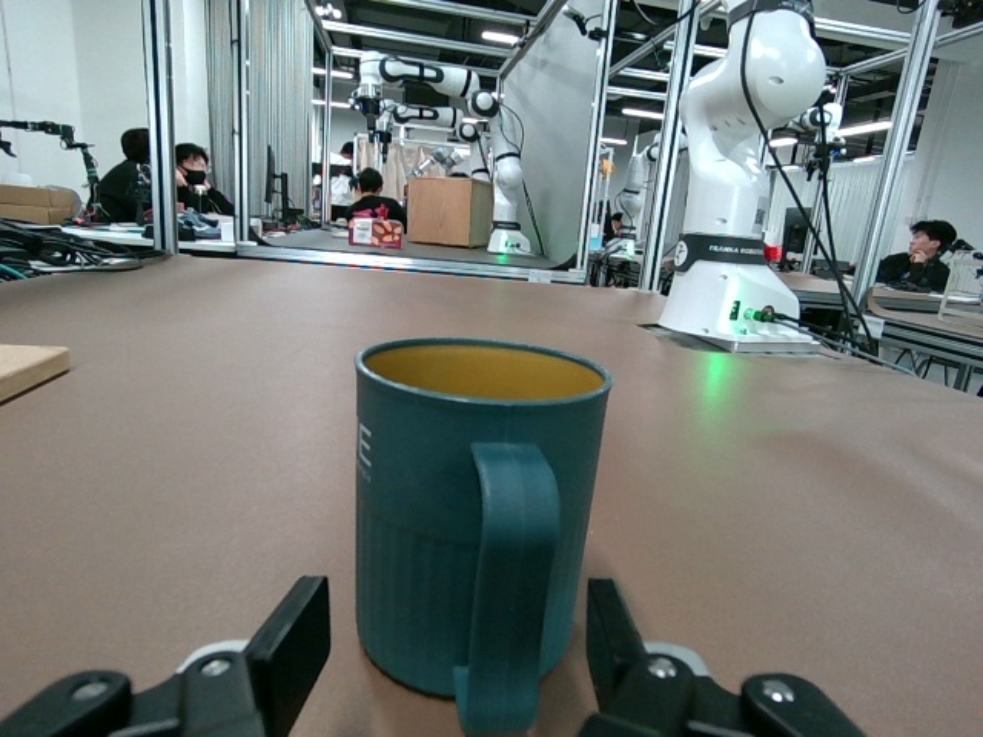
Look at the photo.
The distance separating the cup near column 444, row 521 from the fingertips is 0.026 m.
